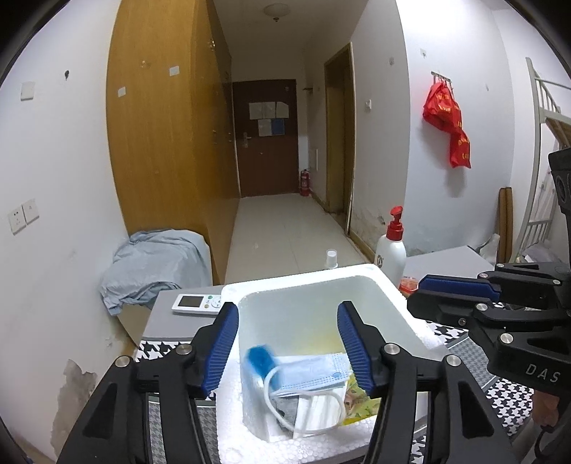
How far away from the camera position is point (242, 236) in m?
2.44

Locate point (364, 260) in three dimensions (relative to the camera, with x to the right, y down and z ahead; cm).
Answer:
(70.4, 24.5, 188.7)

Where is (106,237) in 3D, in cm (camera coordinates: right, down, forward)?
(-104.1, 0.5, 97.9)

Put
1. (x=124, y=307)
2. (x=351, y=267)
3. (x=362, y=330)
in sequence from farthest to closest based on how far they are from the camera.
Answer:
(x=124, y=307) → (x=351, y=267) → (x=362, y=330)

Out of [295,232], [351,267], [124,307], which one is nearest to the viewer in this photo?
[351,267]

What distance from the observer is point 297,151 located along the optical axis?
361.9 centimetres

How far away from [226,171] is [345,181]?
4.628ft

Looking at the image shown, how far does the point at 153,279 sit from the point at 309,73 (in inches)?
138.11

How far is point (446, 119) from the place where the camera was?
0.97 m

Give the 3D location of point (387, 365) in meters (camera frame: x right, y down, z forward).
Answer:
(0.038, 0.049, 0.065)

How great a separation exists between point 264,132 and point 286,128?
0.36 meters

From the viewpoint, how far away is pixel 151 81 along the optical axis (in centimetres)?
87.8

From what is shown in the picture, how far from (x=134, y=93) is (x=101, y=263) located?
100.2cm

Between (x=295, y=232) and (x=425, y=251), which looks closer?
(x=425, y=251)

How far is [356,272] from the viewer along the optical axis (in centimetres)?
23.0

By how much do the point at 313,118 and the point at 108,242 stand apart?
119.78 inches

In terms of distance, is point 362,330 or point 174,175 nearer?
point 362,330

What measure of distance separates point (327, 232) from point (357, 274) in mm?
2262

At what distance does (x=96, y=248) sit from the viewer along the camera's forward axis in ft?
2.86

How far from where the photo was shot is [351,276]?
22.5 cm

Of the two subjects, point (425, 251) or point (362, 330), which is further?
point (425, 251)

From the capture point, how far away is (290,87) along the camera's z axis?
3134 millimetres

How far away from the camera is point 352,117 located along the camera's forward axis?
187.5cm
